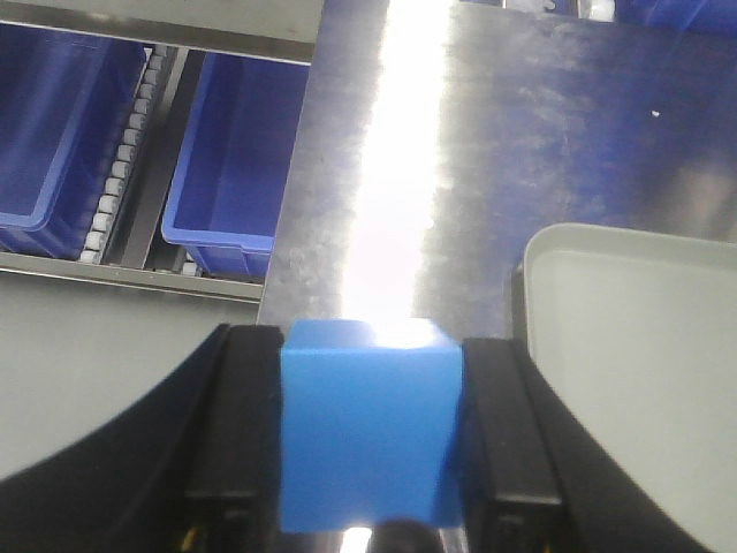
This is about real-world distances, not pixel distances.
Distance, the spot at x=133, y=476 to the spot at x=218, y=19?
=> ~52.7 centimeters
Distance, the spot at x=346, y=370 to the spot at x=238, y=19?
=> ~49.6 centimeters
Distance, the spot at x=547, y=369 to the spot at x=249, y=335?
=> ~23.1 centimeters
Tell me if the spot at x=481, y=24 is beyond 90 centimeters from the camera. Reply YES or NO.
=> NO
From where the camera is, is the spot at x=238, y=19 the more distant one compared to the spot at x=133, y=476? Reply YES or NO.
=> YES
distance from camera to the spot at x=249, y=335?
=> ~11.6 centimeters
